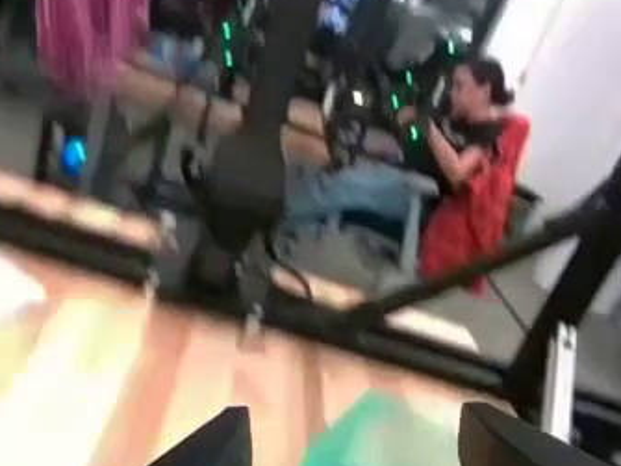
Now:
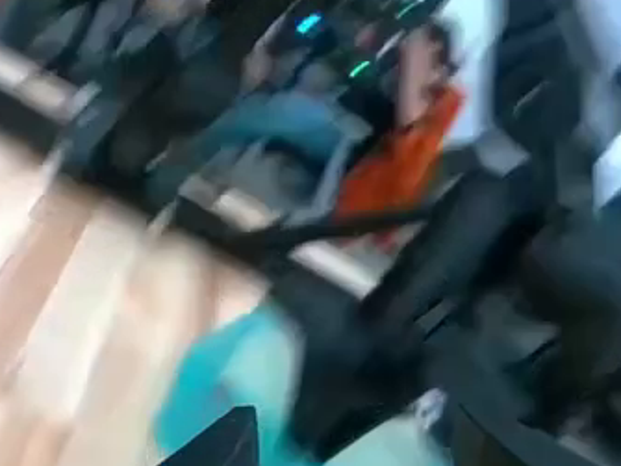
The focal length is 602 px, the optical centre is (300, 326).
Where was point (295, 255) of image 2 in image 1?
[390, 324]
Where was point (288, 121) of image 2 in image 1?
[356, 193]
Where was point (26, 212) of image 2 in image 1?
[135, 342]
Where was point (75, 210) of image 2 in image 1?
[175, 330]
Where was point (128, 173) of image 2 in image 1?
[219, 282]
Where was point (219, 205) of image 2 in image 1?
[310, 291]
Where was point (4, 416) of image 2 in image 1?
out of view
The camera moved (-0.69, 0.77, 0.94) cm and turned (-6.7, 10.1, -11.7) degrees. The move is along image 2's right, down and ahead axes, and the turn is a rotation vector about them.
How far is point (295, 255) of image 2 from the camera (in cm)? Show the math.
Match in image 1: (390, 324)
Lens distortion: small
With the camera's turn undone = (390, 324) rotated by (6.7, -10.1, 11.7) degrees = (290, 261)
Shift in y = 261 - 255 = 6 px, too small to triangulate
Depth by eye ≈ 70.1 cm
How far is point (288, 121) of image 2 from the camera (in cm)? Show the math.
Match in image 1: (356, 193)
Lens distortion: small
With the camera's turn undone = (356, 193) rotated by (6.7, -10.1, 11.7) degrees = (284, 122)
Shift in x = 284 - 288 = -4 px, too small to triangulate
Depth by eye ≈ 233.7 cm
